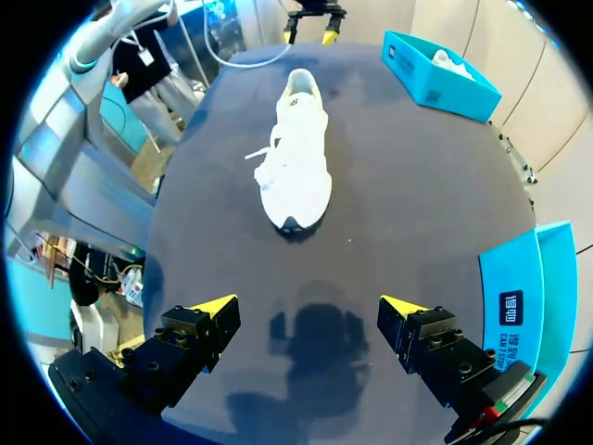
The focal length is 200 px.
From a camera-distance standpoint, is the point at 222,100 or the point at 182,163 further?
the point at 222,100

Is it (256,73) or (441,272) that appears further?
(256,73)

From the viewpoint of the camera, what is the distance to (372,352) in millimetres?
225

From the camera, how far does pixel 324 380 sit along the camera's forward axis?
21.6 centimetres

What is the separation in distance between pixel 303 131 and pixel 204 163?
0.775ft

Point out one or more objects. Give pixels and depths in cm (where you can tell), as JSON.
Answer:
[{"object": "blue shoebox", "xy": [519, 297]}, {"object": "sneaker", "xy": [296, 158], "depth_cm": 24.7}]

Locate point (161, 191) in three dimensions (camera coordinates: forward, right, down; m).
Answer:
(0.345, -0.336, -0.084)

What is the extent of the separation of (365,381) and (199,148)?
553 mm

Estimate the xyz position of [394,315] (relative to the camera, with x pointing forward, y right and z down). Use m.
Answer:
(0.089, 0.045, 0.046)

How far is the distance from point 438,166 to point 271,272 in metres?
0.374

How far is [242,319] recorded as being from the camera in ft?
0.830

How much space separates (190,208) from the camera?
0.322 meters

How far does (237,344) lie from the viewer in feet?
0.786

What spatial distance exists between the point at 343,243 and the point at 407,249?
0.102 m

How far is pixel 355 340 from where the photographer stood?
23.4 centimetres

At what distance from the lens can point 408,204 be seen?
0.297 m

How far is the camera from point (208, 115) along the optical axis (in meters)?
0.421

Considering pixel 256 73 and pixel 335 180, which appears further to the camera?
pixel 256 73
